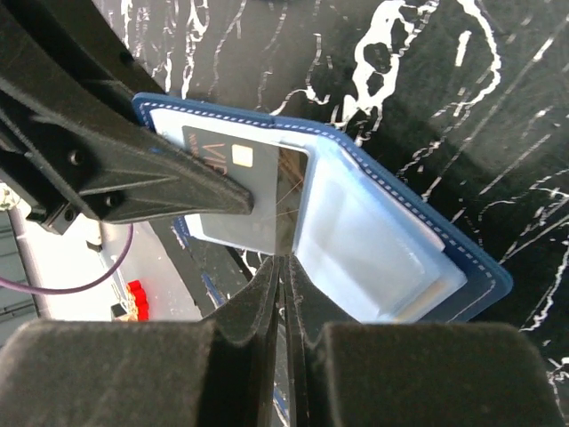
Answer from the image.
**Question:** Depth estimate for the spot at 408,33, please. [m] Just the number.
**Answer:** 0.134

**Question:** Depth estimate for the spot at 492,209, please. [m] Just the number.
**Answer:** 0.126

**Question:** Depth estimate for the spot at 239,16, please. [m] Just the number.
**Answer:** 0.211

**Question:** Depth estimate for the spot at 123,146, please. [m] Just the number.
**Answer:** 0.137

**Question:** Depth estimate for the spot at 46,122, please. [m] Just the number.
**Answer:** 0.130

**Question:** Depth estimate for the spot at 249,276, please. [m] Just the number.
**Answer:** 0.288

